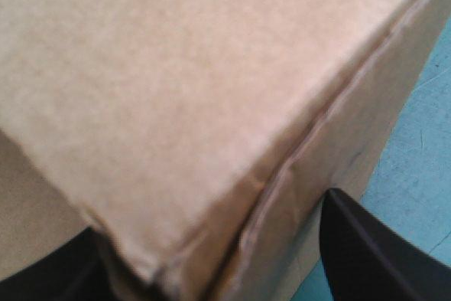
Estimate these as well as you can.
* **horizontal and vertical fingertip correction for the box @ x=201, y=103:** 7 mm left, 48 mm up.
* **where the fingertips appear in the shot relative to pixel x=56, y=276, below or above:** Above.
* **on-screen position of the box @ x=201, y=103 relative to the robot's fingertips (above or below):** Above.
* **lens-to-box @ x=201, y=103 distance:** 79 mm.
